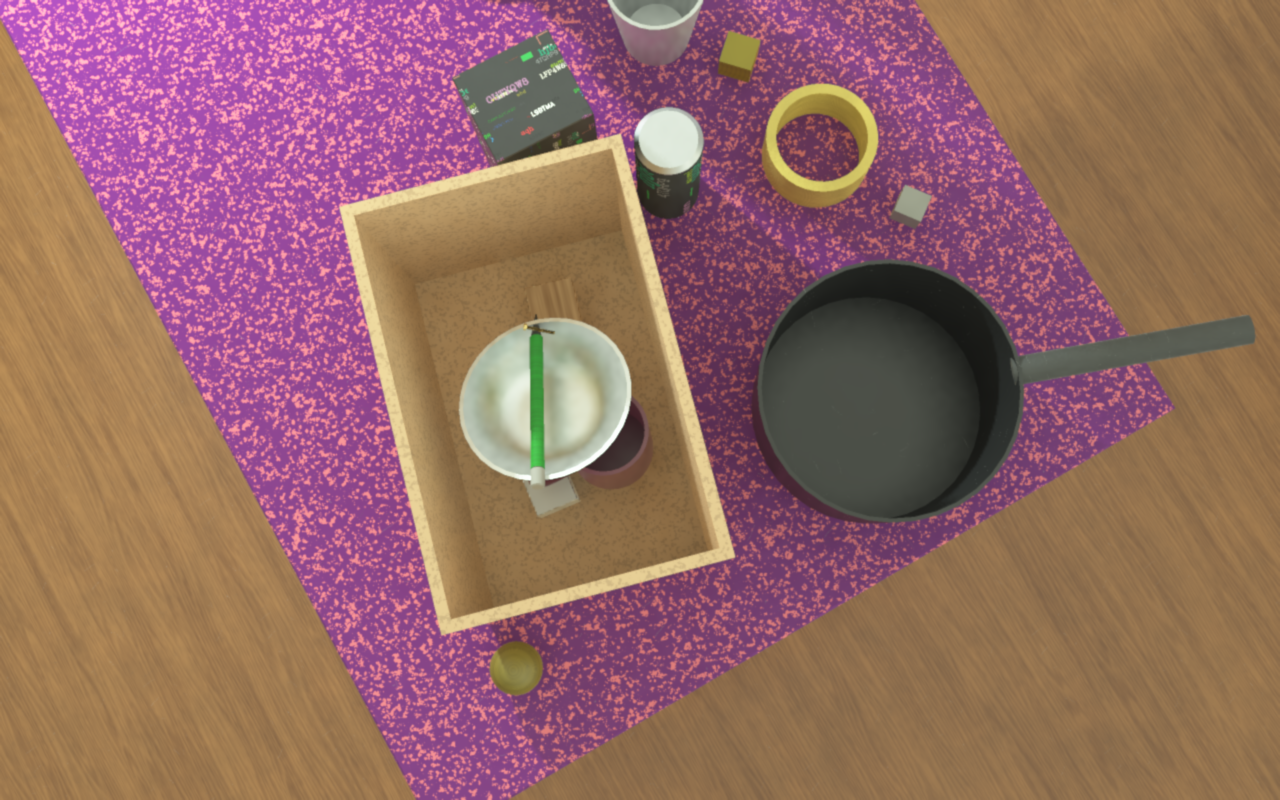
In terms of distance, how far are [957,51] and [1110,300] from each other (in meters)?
0.430

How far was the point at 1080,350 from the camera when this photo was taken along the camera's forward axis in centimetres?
95.7

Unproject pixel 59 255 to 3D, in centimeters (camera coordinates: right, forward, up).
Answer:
(-85.4, 188.2, 21.3)

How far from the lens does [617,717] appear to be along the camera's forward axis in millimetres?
1048

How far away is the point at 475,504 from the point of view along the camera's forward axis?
106.9 cm

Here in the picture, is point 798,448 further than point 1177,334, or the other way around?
point 798,448

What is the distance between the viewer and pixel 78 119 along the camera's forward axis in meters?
1.122

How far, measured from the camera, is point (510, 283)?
1.093 metres

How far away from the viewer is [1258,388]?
71.85 inches

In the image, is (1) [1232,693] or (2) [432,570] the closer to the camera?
(2) [432,570]

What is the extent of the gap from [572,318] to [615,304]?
0.056 meters

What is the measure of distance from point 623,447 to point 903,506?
23.8cm

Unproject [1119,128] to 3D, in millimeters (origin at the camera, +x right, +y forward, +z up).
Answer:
(704, 1878, 398)

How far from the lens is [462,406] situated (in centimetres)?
95.5

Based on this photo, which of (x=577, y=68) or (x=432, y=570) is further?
(x=577, y=68)

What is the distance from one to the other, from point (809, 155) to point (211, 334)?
0.536 meters

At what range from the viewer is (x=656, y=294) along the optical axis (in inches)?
34.18
